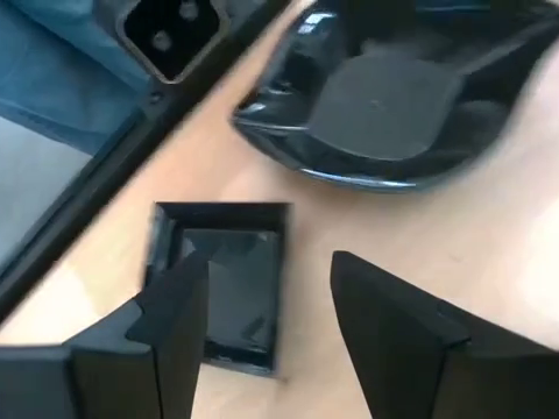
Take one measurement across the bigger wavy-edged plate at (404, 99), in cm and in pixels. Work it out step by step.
Real size ~ 9.2 cm
Edge pixels: (247, 94), (519, 97)
Size in the image = sqrt((519 - 247)**2 + (97 - 94)**2) = 272 px
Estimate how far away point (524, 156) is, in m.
0.13
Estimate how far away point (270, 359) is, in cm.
13.2
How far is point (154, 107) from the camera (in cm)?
18.9
